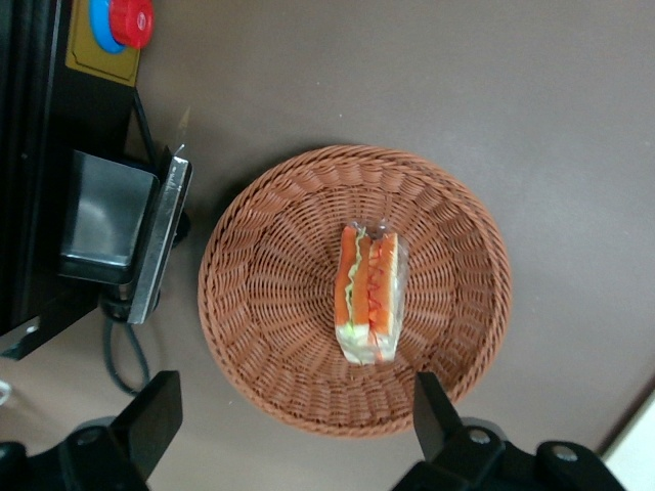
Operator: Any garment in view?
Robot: Nope.
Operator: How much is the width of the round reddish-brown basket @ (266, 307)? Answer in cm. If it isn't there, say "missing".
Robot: 28.8
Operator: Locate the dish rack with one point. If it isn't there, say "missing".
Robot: missing
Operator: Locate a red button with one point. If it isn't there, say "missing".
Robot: (129, 18)
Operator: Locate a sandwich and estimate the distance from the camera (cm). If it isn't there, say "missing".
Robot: (368, 295), 31.4 centimeters
